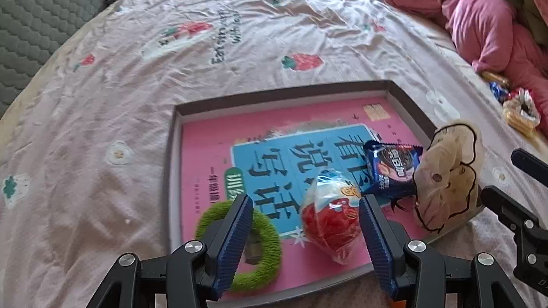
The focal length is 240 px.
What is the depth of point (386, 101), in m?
0.346
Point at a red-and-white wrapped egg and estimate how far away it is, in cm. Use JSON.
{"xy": [331, 216], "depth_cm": 16.1}
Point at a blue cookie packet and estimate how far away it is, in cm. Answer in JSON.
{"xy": [394, 168], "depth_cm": 23.0}
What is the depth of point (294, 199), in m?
0.224
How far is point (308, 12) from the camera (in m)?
0.560
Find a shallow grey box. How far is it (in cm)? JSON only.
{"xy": [173, 151], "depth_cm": 22.6}
